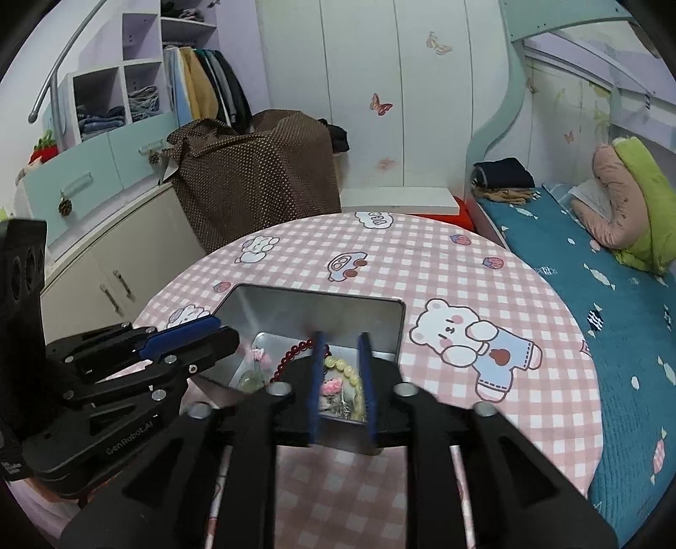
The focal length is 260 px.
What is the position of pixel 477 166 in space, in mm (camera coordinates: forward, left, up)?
(1133, -725, 562)

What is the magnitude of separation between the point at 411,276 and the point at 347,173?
131.0 cm

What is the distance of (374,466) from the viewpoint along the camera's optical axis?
14.4 cm

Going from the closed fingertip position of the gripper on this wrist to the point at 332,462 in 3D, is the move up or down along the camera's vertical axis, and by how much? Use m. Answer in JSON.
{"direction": "down", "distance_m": 0.096}

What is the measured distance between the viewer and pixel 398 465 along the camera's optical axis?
0.468 feet

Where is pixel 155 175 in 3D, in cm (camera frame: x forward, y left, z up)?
(80.0, 72.8, 39.9)

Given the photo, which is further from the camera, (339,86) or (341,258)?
(339,86)

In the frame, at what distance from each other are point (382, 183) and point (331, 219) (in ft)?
3.74

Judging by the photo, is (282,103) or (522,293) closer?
(522,293)

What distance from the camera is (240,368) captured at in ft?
0.73

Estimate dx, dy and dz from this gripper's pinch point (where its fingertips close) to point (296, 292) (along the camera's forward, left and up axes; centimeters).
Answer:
(7.3, 3.4, 2.3)

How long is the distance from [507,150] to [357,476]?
1635mm

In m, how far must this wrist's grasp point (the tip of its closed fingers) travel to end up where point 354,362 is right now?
0.10

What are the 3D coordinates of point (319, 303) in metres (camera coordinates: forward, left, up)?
(0.203, 0.014, -0.022)

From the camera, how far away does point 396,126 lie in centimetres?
124.4

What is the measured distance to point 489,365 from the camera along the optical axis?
193 millimetres

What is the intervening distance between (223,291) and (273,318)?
130mm

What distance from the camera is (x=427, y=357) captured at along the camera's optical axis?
214mm

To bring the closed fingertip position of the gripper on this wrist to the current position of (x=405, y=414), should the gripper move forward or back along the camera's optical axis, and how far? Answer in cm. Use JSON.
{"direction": "back", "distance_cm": 6.0}

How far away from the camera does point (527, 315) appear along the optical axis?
227mm

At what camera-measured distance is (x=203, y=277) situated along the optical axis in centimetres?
35.9

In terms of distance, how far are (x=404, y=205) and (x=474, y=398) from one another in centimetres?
118.1

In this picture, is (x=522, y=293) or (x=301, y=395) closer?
(x=301, y=395)

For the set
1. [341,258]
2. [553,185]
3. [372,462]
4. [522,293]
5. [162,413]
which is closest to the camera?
[162,413]

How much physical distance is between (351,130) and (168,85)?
3.273 feet

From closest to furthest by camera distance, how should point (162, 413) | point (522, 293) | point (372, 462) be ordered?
point (162, 413) < point (372, 462) < point (522, 293)

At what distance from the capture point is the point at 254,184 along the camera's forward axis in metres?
0.77
